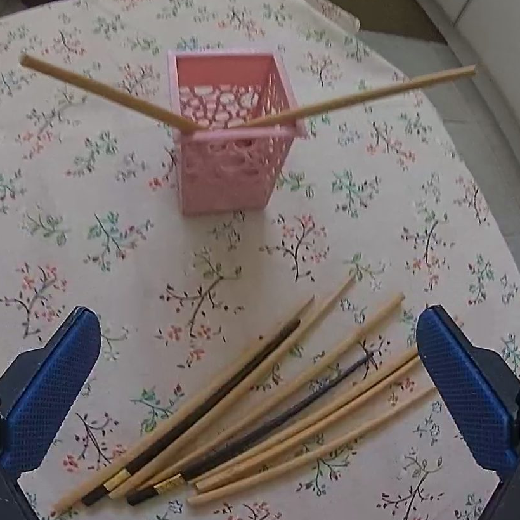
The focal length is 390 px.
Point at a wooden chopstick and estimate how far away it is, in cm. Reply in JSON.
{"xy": [286, 116], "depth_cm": 21.8}
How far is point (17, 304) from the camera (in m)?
0.232
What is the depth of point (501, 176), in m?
0.765
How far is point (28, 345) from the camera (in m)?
0.221
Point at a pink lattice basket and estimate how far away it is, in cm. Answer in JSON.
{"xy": [227, 168], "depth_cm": 24.9}
